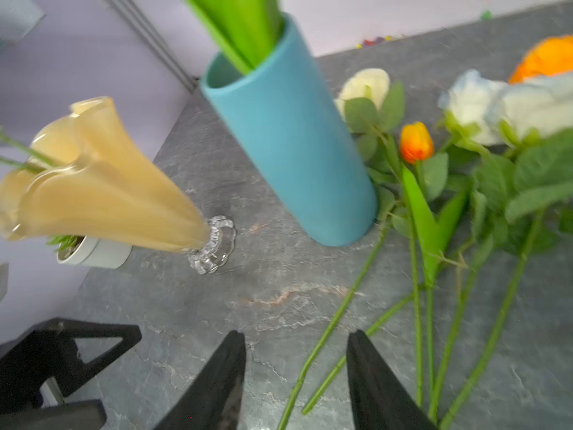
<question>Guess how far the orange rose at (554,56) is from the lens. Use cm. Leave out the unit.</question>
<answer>22.5</answer>
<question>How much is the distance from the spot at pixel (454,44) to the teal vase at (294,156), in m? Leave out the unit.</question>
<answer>0.356</answer>
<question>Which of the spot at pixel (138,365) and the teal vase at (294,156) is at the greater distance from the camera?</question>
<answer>spot at pixel (138,365)</answer>
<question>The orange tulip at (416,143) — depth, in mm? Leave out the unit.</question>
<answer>259</answer>
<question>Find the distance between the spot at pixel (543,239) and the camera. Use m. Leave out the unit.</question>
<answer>0.208</answer>
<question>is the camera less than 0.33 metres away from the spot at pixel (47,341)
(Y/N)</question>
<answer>Y.</answer>
